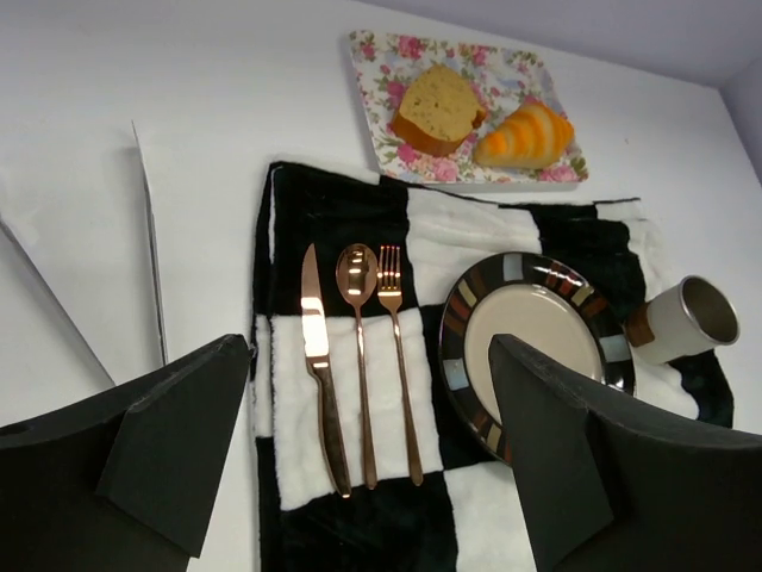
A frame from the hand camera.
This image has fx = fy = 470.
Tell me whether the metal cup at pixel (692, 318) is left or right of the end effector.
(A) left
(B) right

(B) right

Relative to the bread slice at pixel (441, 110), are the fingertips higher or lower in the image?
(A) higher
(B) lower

(B) lower

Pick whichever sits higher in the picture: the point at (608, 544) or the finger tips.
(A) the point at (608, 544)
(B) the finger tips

(B) the finger tips

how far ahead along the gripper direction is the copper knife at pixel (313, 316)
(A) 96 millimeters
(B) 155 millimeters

(B) 155 millimeters

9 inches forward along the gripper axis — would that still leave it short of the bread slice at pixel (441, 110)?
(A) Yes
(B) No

(A) Yes

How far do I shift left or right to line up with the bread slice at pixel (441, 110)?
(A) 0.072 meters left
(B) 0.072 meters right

(B) 0.072 meters right

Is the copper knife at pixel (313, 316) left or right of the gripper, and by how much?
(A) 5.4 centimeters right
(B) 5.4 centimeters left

(B) 5.4 centimeters left

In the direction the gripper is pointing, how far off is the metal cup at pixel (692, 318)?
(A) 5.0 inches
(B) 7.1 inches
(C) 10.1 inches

(B) 7.1 inches

